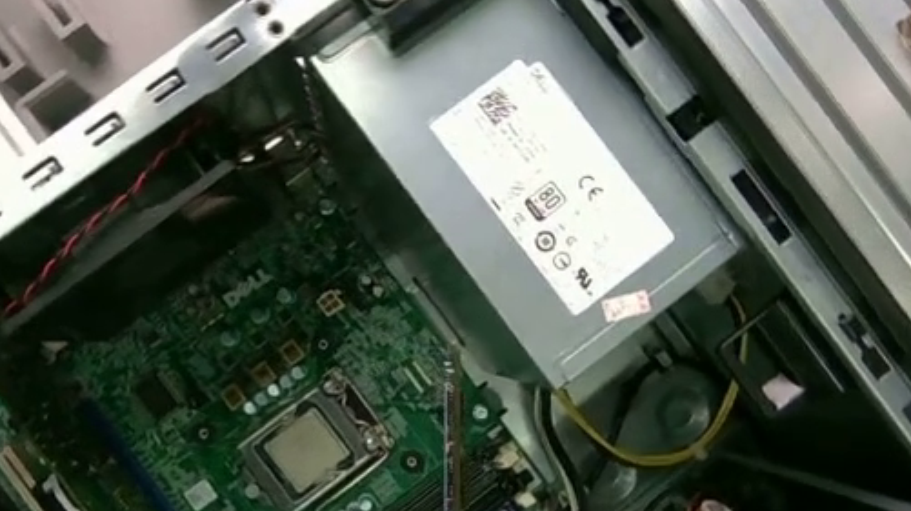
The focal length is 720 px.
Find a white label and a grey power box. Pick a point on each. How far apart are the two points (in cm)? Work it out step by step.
White label: pixel (517, 137), depth ≈ 23.3 cm
Grey power box: pixel (550, 219), depth ≈ 23.3 cm
Difference in the image plane ≈ 2.9 cm
Depth difference = 23.3 − 23.3 = 0.0 cm
Straight-line distance = √(difference in the image plane² + depth difference²) = √(2.9² + 0.0²) = 2.9 cm
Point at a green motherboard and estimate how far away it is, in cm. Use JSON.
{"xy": [259, 419], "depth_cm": 36.3}
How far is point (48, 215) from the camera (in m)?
0.217
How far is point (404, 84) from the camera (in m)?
0.232
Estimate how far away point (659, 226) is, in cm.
23.4
